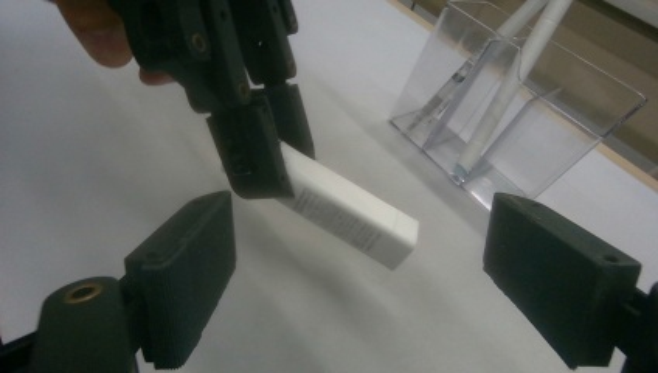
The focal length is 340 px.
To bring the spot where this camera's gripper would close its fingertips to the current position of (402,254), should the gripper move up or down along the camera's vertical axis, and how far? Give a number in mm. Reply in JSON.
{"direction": "down", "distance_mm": 22}

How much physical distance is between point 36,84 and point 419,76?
25.5 centimetres

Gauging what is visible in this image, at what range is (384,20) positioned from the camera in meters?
0.461

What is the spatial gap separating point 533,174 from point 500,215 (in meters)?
0.155

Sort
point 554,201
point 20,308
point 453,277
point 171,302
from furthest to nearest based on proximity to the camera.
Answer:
point 554,201
point 453,277
point 20,308
point 171,302

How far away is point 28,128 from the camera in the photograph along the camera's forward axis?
0.184 m

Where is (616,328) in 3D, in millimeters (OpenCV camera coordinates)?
(56, 27, 65)

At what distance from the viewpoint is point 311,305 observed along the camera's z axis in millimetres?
165

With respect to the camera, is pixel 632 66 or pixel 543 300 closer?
pixel 543 300

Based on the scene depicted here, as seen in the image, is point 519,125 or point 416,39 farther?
point 416,39

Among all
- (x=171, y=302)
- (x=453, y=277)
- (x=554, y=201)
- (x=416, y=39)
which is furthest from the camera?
(x=416, y=39)

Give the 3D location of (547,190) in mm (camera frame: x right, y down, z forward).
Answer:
(194, 4, 297)

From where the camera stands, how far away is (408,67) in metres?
0.382

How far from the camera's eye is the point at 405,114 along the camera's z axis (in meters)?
0.277

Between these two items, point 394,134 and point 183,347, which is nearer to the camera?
point 183,347

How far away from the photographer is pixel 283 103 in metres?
0.152

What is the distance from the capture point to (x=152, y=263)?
61 millimetres

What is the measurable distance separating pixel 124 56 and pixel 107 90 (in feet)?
0.450

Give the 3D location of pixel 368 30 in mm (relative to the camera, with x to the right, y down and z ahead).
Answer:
(50, -196, 422)

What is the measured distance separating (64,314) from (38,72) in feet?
0.765

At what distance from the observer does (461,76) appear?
231 mm

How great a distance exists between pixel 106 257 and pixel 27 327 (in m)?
0.035

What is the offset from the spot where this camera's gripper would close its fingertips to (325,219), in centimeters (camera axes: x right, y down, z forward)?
(-1.0, 0.8, 3.3)

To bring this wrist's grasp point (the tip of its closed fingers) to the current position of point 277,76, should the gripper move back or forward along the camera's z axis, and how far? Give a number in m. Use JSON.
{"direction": "forward", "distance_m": 0.039}

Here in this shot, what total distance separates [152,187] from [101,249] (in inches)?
1.64

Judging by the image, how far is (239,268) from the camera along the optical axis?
0.546 feet

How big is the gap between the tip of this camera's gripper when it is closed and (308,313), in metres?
0.076
